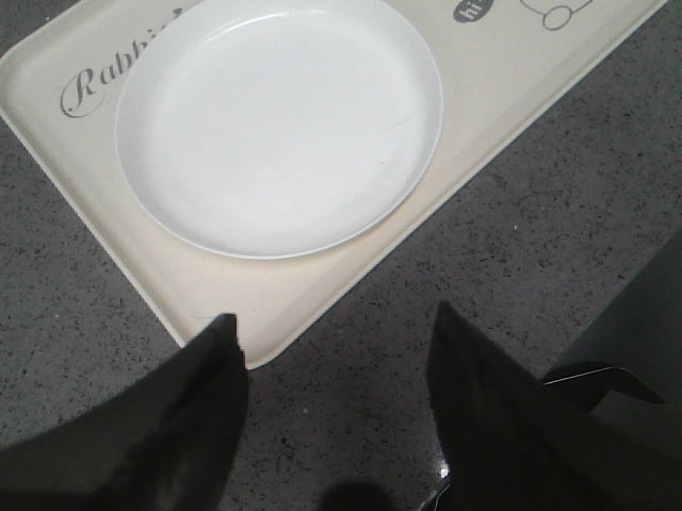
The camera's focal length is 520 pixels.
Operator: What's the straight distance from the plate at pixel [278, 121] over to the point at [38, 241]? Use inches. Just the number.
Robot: 6.0
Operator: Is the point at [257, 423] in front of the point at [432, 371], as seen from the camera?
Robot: No
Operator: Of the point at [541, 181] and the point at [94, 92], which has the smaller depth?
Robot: point at [541, 181]
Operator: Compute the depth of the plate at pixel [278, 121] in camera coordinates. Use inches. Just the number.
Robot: 12.3
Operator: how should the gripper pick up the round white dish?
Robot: Pinch it gently by the rim and keep it level as you lift.
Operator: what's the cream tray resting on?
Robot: The cream tray is resting on a dark speckled surface.
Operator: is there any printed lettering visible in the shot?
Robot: Yes, there is printed lettering in view.
